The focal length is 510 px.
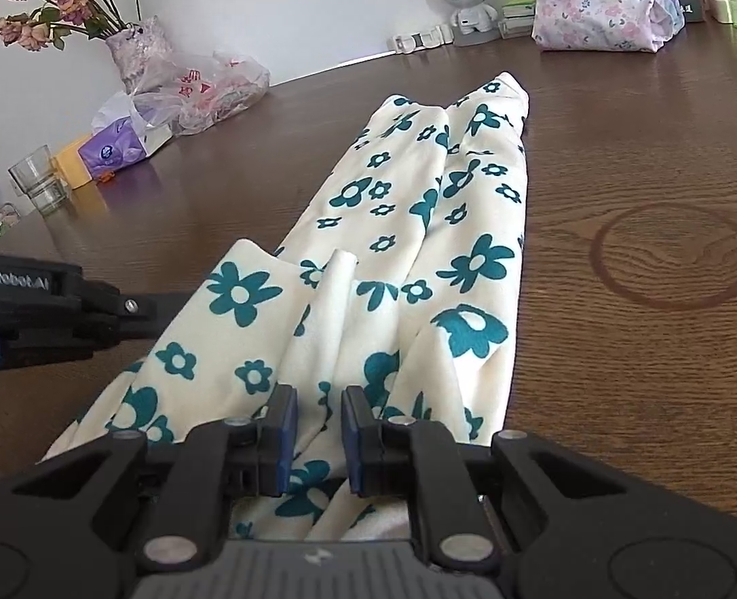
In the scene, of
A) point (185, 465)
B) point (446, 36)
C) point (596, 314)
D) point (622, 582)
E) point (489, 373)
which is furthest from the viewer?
point (446, 36)

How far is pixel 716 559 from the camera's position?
0.05 metres

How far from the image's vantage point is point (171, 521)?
61 mm

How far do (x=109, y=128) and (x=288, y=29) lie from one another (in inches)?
14.40

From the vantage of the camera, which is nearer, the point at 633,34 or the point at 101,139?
the point at 633,34

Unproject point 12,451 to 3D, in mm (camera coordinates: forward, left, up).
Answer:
(233, 203, -92)

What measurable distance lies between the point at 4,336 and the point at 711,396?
0.861 feet

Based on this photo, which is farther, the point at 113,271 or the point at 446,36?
the point at 446,36

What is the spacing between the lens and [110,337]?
201mm

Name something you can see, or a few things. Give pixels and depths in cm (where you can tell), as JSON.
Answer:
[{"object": "cream cloth", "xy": [389, 255], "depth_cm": 23.4}, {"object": "crumpled plastic bag", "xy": [213, 85], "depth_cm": 80.3}, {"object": "brown table", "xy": [695, 363], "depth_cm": 14.9}, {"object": "purple tissue pack", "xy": [118, 146], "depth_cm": 73.9}, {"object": "glass", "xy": [40, 180]}]

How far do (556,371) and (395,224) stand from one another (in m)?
0.12

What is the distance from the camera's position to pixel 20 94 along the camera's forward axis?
1.34 meters

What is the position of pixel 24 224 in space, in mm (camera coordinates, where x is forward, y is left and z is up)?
(778, 632, 136)

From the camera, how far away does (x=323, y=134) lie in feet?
1.63

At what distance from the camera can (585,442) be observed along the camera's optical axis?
0.14 metres

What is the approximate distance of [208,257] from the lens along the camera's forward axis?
34.8 cm

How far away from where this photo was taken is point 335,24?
0.79 metres

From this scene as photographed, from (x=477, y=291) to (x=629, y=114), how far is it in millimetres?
232
